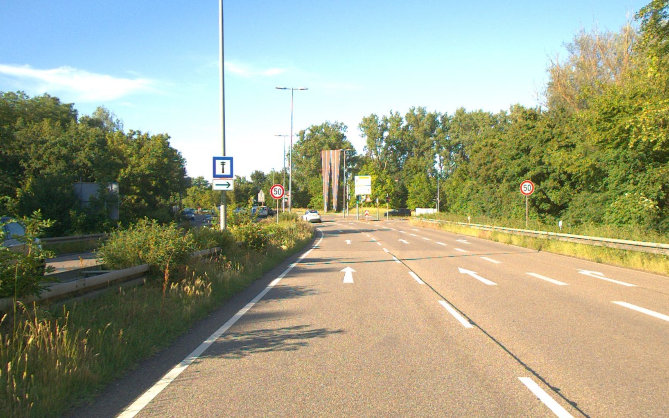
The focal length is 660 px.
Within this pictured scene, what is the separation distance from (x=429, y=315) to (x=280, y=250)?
554 inches

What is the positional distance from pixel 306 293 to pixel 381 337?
16.3 feet

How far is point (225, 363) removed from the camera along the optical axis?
7003 millimetres

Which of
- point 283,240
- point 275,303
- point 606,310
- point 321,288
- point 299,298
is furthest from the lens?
point 283,240

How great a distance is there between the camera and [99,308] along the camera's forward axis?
777cm

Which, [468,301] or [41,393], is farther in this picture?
[468,301]

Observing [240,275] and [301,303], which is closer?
[301,303]

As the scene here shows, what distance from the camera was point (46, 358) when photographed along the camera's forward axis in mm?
5747

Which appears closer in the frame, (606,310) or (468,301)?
(606,310)

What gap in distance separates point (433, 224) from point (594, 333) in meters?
52.3

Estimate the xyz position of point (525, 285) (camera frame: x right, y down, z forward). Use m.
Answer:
(4.37, 1.66, 14.93)

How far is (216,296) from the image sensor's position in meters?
11.6

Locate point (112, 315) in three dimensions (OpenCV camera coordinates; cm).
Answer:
(-259, 119, 786)

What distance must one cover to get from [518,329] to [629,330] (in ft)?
5.06

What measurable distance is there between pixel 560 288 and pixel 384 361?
8.58m

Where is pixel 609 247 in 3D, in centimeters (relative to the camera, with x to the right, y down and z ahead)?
(950, 126, 2246)

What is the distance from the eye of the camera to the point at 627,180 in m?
31.0

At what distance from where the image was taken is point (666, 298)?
12562 millimetres

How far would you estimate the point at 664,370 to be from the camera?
6.66 m

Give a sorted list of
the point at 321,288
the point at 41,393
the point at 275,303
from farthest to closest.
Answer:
the point at 321,288, the point at 275,303, the point at 41,393

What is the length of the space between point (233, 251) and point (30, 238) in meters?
10.4

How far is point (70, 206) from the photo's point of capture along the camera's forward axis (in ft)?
133

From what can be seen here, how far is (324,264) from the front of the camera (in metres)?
20.9
